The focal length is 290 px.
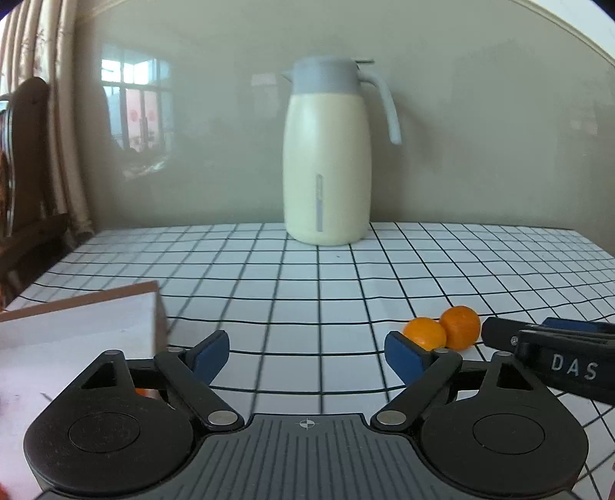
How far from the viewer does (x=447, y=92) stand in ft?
1.39

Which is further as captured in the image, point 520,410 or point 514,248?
point 514,248

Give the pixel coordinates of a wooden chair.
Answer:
(23, 200)

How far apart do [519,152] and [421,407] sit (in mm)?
647

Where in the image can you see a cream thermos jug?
(327, 153)

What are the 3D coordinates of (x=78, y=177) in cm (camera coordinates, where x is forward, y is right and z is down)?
(48.3, -52.7, -20.3)

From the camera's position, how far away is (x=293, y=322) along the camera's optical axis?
268 mm

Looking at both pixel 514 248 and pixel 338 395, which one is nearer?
pixel 338 395

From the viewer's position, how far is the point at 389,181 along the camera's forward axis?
509 millimetres

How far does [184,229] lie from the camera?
1.638 feet

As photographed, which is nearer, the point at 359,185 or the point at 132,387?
the point at 132,387

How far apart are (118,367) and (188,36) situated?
59.1cm

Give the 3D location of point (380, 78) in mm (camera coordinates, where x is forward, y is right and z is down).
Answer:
(329, 101, -261)

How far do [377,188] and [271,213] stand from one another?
207 millimetres

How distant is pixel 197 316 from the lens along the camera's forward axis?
27.4cm

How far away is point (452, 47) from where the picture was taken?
378mm

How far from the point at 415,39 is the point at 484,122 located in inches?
8.37

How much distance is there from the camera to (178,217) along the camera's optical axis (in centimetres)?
54.9

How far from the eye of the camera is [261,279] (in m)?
0.34
